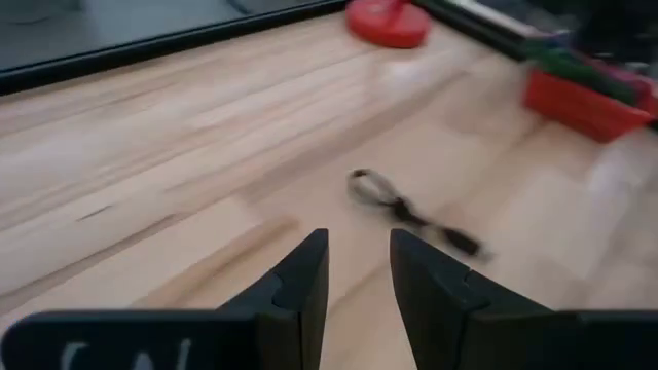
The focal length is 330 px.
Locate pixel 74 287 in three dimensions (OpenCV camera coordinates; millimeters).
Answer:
(-182, 70, 233)

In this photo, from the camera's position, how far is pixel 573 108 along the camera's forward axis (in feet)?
1.432

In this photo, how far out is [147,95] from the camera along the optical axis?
1.241ft

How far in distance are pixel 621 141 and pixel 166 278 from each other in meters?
0.589

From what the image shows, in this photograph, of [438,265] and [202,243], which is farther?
[202,243]

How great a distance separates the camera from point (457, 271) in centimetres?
7.4

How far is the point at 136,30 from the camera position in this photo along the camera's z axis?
49.4cm

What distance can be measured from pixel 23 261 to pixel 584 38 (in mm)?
696

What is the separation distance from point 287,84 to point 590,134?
41.0 centimetres

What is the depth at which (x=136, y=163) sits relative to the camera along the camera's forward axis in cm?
31.2

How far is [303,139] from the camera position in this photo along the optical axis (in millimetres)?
368

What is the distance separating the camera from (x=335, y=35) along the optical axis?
1.784 feet

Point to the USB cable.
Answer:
(412, 212)

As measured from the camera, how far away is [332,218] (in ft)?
0.998

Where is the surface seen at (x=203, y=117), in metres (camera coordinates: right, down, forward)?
(-0.143, -0.078, 0.367)

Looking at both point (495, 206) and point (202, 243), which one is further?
point (495, 206)

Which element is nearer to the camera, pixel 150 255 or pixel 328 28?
pixel 150 255

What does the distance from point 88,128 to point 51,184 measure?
74 millimetres
